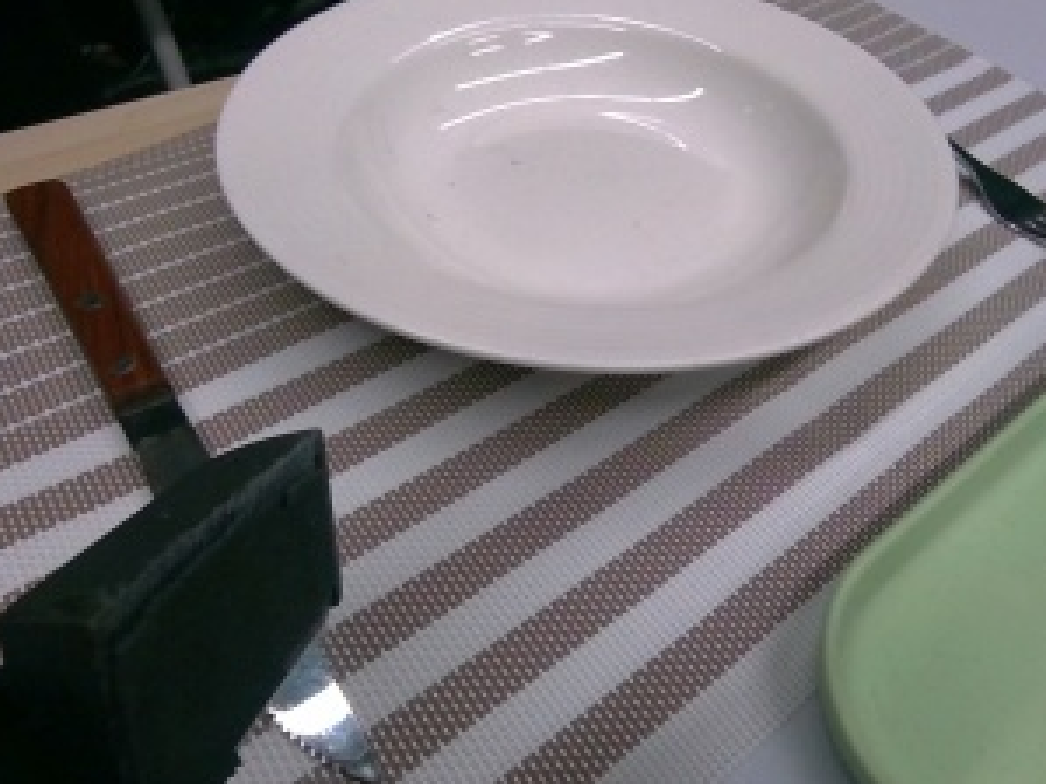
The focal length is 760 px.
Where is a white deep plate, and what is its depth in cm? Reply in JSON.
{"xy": [589, 176], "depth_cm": 25.1}
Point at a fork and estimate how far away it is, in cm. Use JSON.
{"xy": [1016, 204], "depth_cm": 27.4}
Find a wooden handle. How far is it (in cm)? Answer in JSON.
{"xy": [40, 204], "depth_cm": 21.4}
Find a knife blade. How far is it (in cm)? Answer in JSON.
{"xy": [323, 729], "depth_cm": 14.1}
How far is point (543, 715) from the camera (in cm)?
14.7
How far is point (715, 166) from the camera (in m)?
0.26
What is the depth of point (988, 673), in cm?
15.9
